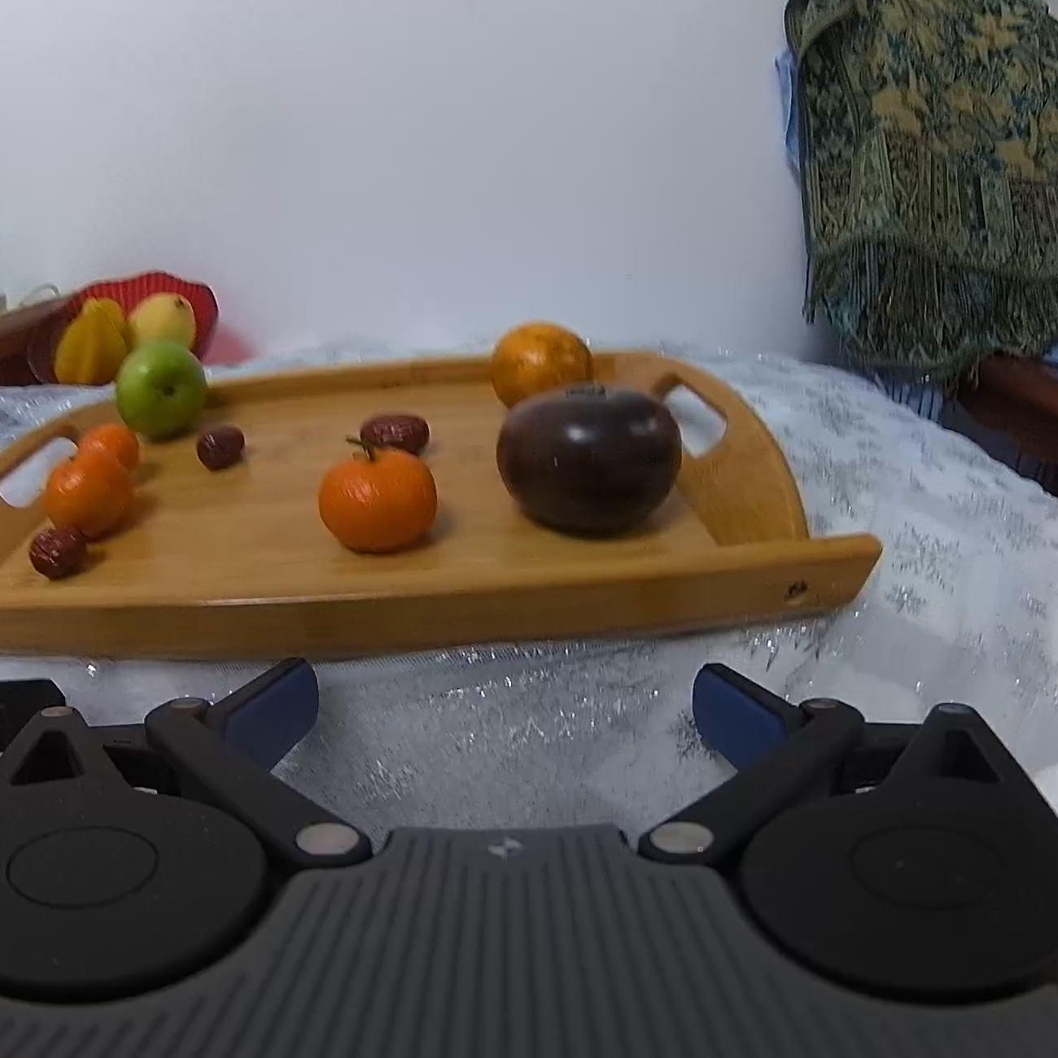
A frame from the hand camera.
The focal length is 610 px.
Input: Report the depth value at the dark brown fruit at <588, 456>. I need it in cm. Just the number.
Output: 19.0
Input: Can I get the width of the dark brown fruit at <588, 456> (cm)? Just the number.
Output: 6.2
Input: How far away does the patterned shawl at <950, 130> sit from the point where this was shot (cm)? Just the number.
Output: 47.9
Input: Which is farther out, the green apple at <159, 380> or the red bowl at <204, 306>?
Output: red bowl
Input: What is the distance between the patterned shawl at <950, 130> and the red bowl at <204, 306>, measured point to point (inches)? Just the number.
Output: 35.9
